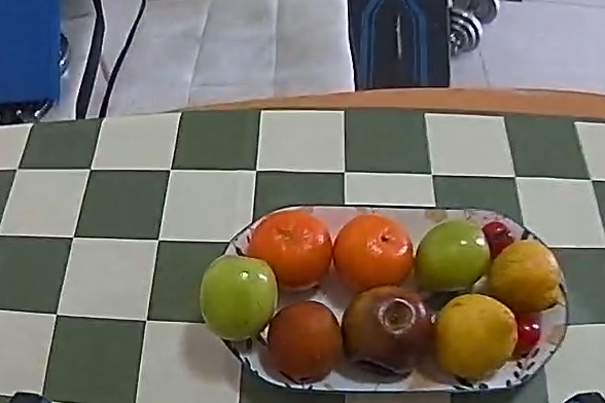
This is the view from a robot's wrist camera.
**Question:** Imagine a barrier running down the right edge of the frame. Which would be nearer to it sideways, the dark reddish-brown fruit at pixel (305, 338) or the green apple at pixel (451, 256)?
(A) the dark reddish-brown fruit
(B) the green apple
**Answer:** (B) the green apple

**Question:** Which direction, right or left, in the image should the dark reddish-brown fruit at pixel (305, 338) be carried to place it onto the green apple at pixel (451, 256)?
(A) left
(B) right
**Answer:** (B) right

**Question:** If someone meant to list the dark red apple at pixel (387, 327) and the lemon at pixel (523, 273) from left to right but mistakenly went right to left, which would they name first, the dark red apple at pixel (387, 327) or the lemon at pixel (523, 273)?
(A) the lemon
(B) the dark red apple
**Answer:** (A) the lemon

